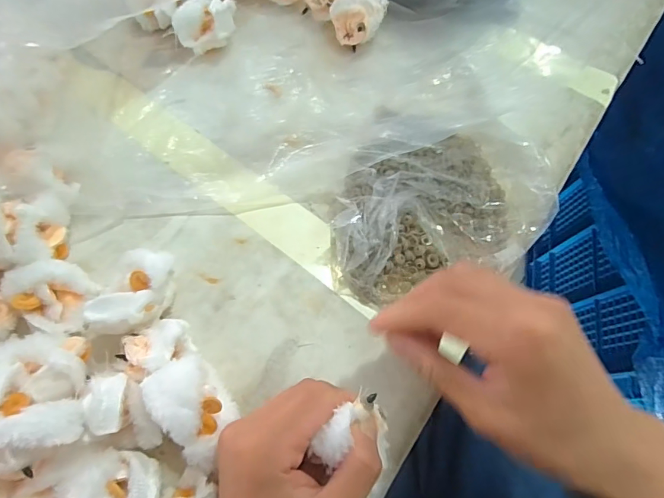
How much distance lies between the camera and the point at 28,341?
0.263 m

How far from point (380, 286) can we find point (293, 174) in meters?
0.122

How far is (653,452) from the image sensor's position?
22.0cm

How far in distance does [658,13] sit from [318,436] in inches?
22.78

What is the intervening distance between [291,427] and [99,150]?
0.945 feet

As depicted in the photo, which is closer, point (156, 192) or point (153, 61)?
point (156, 192)

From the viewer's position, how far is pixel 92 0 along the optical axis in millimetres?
362

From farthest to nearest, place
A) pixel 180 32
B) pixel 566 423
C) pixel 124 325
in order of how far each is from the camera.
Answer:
pixel 180 32 → pixel 124 325 → pixel 566 423

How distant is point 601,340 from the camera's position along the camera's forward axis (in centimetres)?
86.3

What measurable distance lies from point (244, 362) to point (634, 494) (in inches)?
8.83

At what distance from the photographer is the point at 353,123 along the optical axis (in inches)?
15.46

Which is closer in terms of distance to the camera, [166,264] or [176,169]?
[166,264]

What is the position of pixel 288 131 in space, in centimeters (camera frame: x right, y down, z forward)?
(-4.1, -10.7, 38.3)

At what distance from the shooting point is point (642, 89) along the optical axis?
0.805m

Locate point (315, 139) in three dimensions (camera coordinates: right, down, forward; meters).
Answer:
(-0.017, -0.099, 0.383)

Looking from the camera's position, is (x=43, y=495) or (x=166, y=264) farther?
(x=166, y=264)

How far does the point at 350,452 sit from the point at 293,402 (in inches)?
1.52

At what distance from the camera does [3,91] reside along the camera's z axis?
303mm

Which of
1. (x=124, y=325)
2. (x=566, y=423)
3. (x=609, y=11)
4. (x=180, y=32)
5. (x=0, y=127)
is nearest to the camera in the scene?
(x=566, y=423)

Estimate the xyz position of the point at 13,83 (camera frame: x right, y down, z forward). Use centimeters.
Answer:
(-24.8, -12.8, 30.7)

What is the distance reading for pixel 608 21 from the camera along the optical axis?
1.595 feet

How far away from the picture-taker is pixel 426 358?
24.3cm

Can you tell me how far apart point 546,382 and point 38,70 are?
417mm
